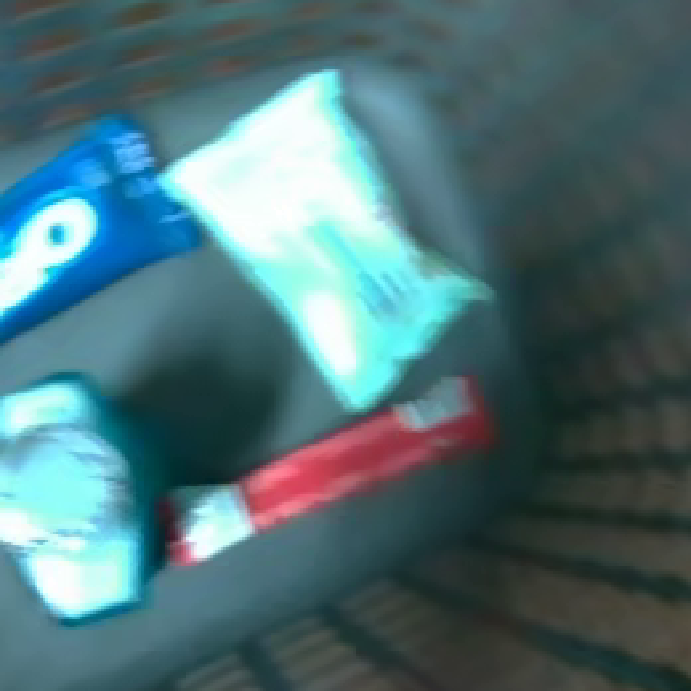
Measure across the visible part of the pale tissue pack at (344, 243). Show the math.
Physical size ≈ 12.9 cm
Edges: (242, 118), (428, 347)
Size in pixels = √((428 - 242)² + (347 - 118)²) = 295 px
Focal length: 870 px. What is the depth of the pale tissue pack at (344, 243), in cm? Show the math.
Depth = focal length × physical size / size in pixels = 870 × 12.9 / 295 = 38.0 cm
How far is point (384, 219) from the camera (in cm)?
37.9
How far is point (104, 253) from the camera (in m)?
0.35
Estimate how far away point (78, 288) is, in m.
0.35
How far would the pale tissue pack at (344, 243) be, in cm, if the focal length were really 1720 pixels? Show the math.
Depth = focal length × physical size / size in pixels = 1720 × 12.9 / 295 = 75.2 cm
